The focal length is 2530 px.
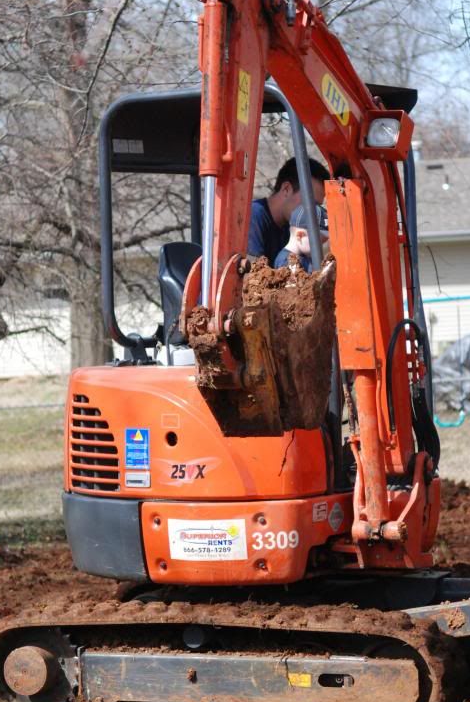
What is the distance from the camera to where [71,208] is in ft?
72.1

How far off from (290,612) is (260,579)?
20cm

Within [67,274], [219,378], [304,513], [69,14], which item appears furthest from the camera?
[67,274]

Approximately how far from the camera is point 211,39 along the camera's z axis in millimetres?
9775

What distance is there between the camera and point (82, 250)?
73.9ft

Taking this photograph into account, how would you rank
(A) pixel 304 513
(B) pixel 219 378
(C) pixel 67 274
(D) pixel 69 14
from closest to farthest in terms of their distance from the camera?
(B) pixel 219 378 < (A) pixel 304 513 < (D) pixel 69 14 < (C) pixel 67 274

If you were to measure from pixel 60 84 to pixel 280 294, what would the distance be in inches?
441

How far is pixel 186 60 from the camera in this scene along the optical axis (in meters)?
23.4

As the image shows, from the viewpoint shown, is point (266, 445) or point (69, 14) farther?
point (69, 14)

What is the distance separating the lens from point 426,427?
1216 cm

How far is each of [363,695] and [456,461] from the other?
63.5 ft

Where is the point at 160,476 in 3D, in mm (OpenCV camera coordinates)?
(-345, 582, 11746)

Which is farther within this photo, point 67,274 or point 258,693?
point 67,274

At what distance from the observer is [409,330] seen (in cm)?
1204

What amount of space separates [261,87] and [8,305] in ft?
35.3

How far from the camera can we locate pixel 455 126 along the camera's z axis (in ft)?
124

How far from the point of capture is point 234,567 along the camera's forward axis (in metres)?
11.4

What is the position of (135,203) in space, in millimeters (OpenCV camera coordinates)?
(-970, -1437, 24685)

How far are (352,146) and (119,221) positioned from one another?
13.1 meters

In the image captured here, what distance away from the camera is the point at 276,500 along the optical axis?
11.3m

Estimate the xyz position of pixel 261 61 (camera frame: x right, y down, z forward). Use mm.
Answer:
(107, -1169, 10225)

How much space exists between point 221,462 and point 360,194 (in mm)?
1364

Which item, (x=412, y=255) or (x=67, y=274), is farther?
(x=67, y=274)
